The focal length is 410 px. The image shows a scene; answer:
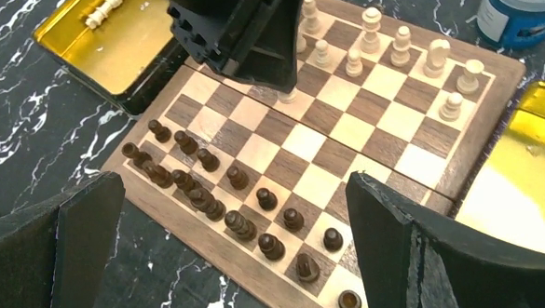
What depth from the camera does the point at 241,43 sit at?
22.1 centimetres

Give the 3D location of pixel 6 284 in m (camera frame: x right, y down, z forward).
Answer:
(-0.053, 0.026, 0.078)

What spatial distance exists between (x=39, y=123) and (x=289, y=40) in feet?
1.14

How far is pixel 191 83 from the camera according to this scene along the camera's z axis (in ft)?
1.34

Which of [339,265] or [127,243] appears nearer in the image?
[339,265]

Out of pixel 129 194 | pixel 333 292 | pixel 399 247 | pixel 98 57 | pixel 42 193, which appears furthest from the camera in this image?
pixel 98 57

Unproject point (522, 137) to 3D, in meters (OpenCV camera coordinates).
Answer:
(0.209, -0.014, 0.346)

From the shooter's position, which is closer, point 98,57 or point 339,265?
point 339,265

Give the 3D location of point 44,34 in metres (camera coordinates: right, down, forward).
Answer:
(-0.270, -0.141, 0.456)

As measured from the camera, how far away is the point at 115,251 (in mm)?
379

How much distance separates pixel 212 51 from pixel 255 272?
18.5cm

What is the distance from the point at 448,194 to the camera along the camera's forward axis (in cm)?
31.9

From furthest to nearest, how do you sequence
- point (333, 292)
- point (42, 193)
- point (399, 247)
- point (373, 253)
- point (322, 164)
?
1. point (42, 193)
2. point (322, 164)
3. point (333, 292)
4. point (373, 253)
5. point (399, 247)

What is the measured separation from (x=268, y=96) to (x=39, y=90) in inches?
11.85

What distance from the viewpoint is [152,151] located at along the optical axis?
385 mm

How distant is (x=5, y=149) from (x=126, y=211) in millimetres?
189

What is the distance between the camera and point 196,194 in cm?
30.3

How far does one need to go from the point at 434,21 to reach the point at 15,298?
431 millimetres

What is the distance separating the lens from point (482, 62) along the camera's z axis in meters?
0.36

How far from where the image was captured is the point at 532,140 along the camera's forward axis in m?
0.34

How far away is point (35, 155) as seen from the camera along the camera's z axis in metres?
0.44

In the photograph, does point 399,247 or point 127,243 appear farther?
point 127,243

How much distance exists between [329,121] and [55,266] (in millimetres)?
290
